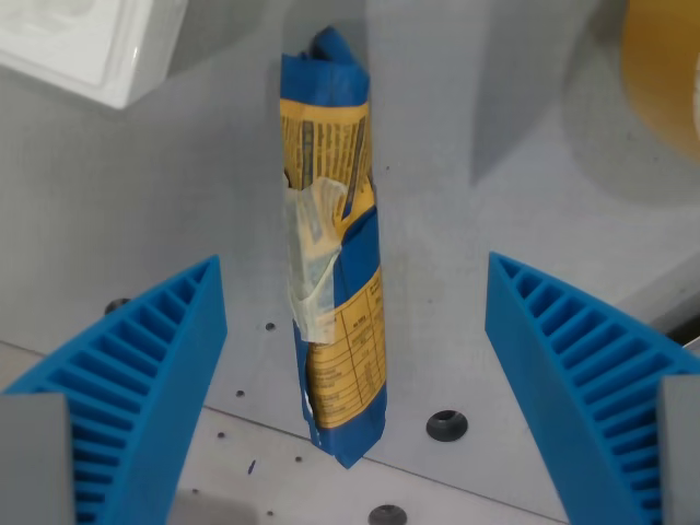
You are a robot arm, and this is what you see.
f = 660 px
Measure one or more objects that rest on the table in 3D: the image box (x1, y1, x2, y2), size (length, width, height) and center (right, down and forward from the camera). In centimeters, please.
1. blue and yellow wrapper: [280, 28, 387, 468], [14.8, 3.1, 3.7], [-0.4, 0.1, 22.8] cm

